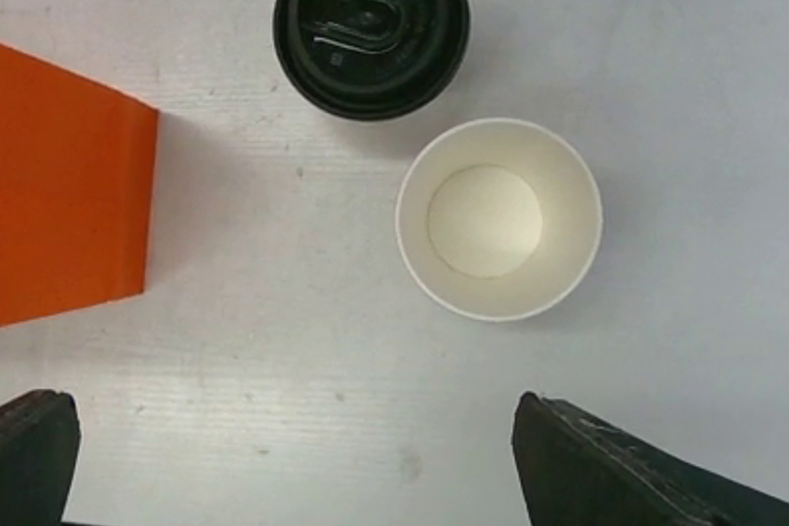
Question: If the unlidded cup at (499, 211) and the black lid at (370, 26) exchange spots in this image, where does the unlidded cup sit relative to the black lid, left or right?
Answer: left

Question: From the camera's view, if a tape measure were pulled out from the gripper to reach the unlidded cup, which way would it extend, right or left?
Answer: right

